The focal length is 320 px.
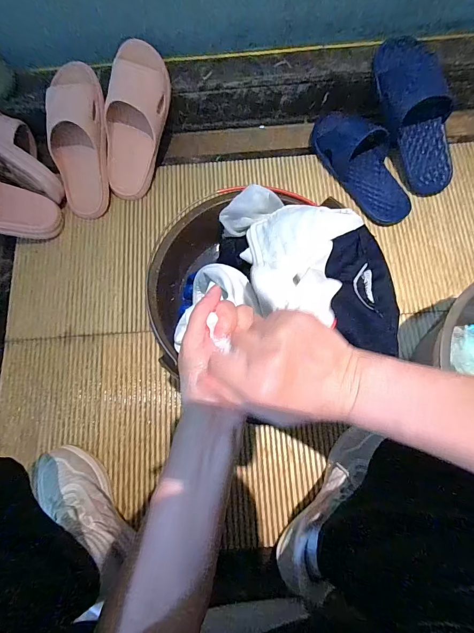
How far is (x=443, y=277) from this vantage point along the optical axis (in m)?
0.593

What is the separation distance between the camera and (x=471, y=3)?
1.848ft

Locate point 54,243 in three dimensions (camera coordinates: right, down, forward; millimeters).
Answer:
(-353, -142, 630)

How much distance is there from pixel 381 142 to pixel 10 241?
751mm

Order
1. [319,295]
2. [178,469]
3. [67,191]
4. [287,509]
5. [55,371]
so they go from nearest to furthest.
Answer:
[178,469], [319,295], [287,509], [55,371], [67,191]

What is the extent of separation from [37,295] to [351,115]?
69.4 centimetres

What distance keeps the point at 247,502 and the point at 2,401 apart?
443 millimetres

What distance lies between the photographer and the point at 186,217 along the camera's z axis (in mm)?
441

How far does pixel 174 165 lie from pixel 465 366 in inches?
25.34

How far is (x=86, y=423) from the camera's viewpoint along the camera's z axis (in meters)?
0.545

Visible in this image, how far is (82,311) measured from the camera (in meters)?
0.594

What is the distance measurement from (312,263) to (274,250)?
0.053m

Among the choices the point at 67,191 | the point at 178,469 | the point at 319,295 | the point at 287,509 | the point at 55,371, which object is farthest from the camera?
the point at 67,191

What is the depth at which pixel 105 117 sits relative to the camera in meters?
0.585

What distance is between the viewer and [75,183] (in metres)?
0.620

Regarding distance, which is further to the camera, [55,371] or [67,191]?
[67,191]

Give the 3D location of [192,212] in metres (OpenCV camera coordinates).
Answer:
(-0.061, -0.142, 0.442)

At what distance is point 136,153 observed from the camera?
24.28 inches

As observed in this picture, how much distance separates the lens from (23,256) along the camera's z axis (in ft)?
2.023

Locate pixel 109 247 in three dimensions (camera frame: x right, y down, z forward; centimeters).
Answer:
(-24.4, -13.3, 62.5)

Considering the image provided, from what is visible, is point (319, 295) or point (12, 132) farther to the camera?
point (12, 132)

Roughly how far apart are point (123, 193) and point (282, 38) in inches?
16.33
